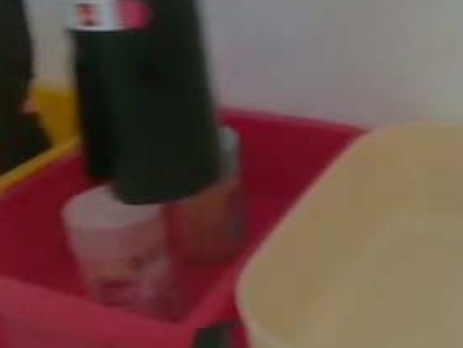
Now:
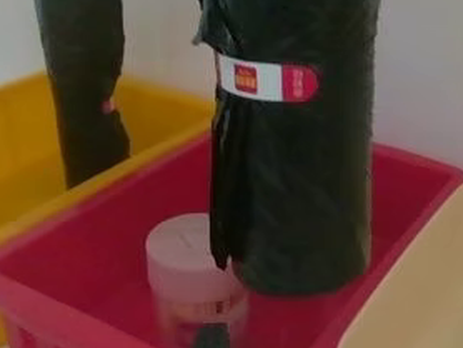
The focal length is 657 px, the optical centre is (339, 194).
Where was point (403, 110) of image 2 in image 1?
[305, 82]
